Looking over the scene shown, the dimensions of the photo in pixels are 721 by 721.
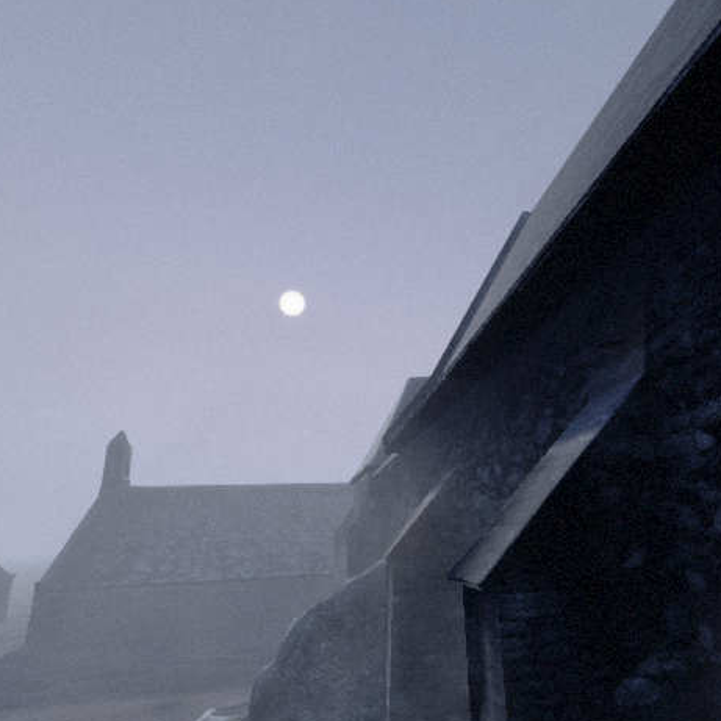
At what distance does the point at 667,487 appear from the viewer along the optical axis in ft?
8.80

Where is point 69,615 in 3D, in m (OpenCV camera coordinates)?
(-16.20, 14.47, 29.73)

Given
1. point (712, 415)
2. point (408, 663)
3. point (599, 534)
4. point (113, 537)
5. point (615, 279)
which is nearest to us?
point (712, 415)

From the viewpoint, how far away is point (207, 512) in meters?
36.1

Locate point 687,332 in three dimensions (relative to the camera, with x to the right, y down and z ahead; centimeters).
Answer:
(182, -15, 260)

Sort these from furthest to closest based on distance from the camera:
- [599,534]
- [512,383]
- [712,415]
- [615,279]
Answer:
[512,383], [615,279], [599,534], [712,415]

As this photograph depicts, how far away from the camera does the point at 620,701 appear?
233 centimetres

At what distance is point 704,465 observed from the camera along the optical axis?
2.43 m

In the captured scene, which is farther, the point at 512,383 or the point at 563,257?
the point at 512,383

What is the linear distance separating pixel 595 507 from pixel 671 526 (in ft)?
1.55

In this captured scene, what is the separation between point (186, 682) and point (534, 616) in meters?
21.5

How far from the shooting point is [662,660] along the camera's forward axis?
94.7 inches

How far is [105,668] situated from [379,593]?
1948 cm

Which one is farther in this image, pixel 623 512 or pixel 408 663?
pixel 408 663

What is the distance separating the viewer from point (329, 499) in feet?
125

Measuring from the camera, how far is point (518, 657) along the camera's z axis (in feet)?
7.75

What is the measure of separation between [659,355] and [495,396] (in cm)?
278

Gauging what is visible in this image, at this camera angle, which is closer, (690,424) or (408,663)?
(690,424)

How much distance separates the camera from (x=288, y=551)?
3291 cm

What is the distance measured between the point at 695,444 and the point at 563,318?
67.6 inches

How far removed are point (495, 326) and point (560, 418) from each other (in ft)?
3.35

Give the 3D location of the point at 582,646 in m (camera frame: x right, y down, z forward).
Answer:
(1.14, 1.47, 2.40)

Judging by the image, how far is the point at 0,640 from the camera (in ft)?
104
